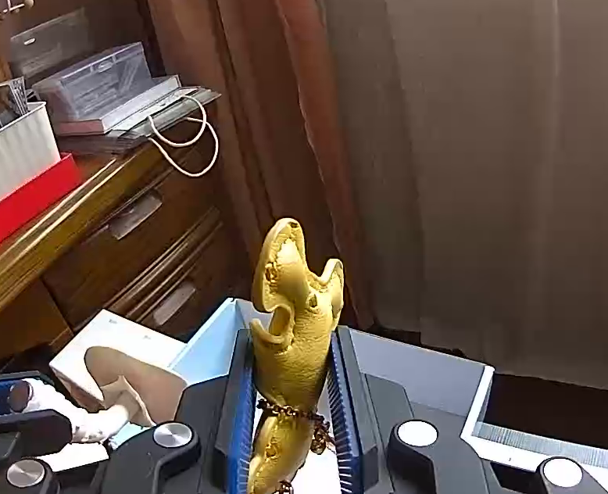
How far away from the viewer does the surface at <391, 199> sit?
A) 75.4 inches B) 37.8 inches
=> B)
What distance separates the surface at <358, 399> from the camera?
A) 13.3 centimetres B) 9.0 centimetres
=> B)
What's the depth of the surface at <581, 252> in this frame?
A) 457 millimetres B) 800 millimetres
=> B)
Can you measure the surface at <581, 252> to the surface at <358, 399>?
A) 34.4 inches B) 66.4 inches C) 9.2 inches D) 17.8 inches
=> A)
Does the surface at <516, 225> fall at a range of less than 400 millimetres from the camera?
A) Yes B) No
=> B)
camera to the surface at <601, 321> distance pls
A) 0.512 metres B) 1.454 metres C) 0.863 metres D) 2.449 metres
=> C)
